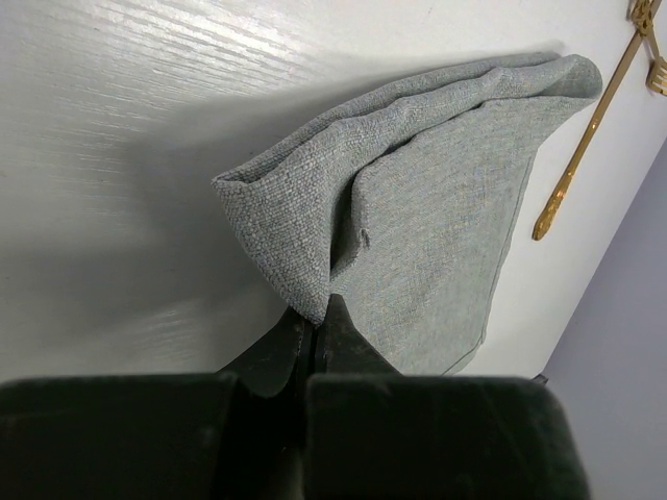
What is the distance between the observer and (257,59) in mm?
121

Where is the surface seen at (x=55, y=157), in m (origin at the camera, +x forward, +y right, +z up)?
(0.098, -0.068, 0.024)

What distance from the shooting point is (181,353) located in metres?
0.15

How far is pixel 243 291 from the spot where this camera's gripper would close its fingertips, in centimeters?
3.1

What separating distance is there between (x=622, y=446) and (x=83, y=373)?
824 millimetres

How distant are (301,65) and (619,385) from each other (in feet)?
2.50

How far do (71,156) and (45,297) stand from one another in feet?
0.13

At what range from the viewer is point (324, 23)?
0.13 m

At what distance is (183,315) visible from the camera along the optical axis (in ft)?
0.47

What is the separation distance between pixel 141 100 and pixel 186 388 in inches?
3.76

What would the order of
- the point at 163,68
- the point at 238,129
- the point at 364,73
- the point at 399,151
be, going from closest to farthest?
the point at 163,68 < the point at 238,129 < the point at 364,73 < the point at 399,151

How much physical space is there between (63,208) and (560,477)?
118 mm

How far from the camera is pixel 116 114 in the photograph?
0.10 metres

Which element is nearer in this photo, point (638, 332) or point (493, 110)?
point (493, 110)

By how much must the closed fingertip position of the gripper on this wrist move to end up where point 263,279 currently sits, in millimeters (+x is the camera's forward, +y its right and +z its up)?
(11, -23, 7)

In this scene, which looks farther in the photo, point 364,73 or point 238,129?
point 364,73

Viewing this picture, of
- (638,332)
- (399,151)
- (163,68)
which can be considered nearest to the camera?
(163,68)

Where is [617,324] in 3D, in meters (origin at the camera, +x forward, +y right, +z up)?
(0.652, 0.454, -0.111)

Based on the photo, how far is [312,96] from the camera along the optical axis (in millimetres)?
139

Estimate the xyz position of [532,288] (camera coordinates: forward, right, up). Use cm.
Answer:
(43.2, 20.8, -3.4)

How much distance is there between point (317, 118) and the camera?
14.0 cm

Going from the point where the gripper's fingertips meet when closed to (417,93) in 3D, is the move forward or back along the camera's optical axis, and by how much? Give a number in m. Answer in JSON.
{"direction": "forward", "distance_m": 0.020}

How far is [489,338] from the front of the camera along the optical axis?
1.322ft

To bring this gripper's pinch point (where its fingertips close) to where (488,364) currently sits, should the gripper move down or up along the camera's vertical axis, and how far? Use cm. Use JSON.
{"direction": "down", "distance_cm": 10.2}

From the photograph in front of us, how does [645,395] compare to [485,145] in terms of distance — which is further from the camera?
[645,395]

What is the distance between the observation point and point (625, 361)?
0.65 m
